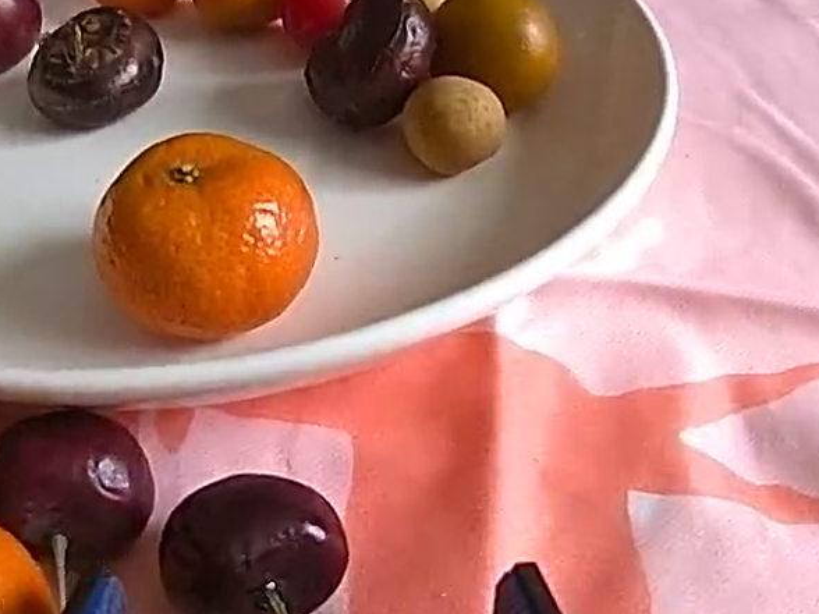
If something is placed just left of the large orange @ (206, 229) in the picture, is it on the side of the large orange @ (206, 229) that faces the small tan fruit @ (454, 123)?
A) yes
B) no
B

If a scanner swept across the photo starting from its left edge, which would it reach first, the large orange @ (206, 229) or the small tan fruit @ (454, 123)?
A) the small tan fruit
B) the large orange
B

